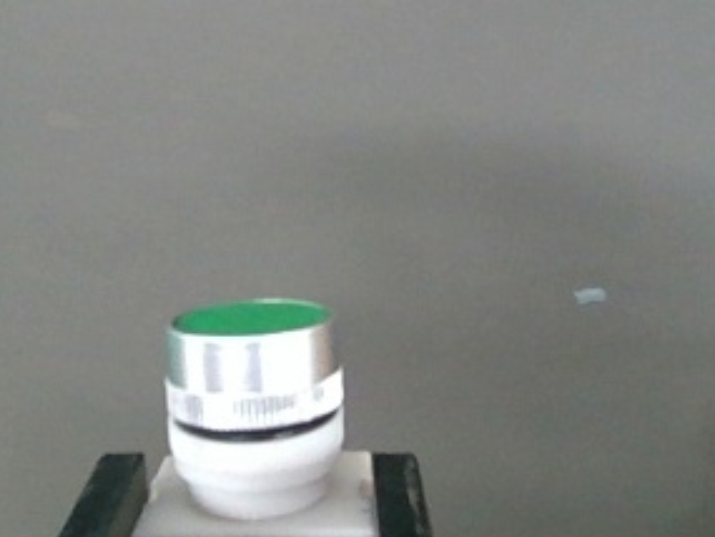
what is distance of the surface at column 608, row 493 to the camera
(in m) Format: JSON -> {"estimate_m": 0.458}
Okay, how far behind the green-capped button @ column 252, row 402 does the surface at column 520, row 518 sit? (in m) Format: JSON -> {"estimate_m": 0.314}
the depth at the surface at column 18, row 533? (in m) Format: JSON -> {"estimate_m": 0.460}
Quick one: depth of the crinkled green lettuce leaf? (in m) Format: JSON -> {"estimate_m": null}
